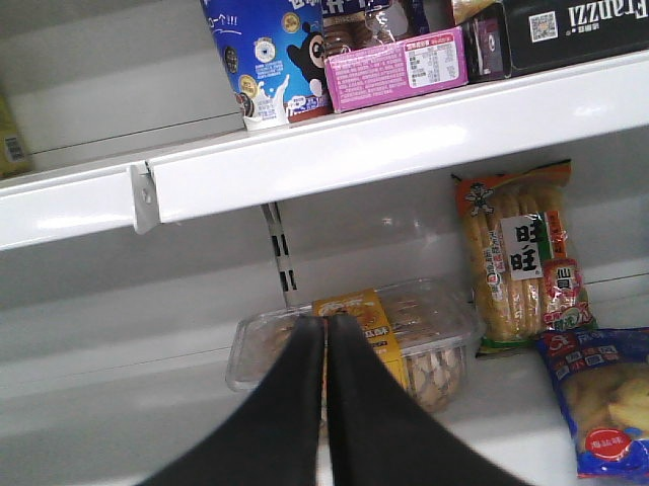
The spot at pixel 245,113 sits 0.369 m from the camera.
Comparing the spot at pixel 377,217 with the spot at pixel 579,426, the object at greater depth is the spot at pixel 377,217.
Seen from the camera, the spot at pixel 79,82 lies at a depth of 0.595 m.
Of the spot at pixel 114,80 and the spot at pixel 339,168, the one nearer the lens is the spot at pixel 339,168.
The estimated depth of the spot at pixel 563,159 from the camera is 0.603 m.
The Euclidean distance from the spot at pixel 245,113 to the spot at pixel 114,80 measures 0.309 m.
